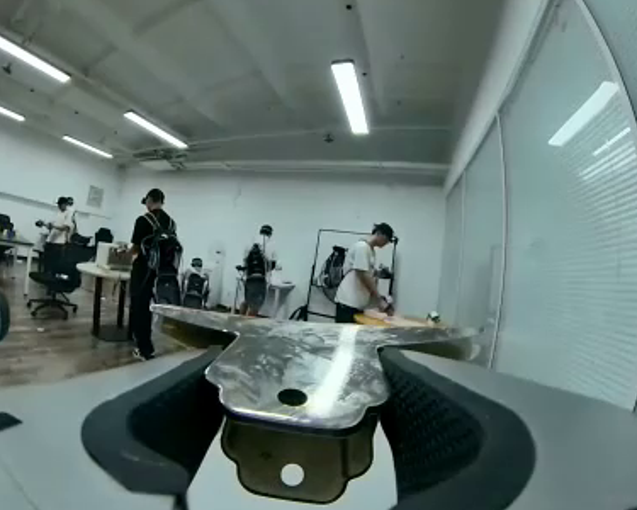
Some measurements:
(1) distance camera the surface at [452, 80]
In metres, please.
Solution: about 2.641 metres
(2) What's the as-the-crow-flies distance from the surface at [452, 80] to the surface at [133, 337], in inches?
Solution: about 199.1 inches
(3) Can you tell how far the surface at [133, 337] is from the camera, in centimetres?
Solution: about 259.7 centimetres
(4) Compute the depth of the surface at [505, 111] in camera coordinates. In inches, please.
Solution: about 55.2 inches
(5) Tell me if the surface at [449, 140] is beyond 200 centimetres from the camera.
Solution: yes
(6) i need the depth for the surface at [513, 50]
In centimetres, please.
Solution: about 108.5 centimetres
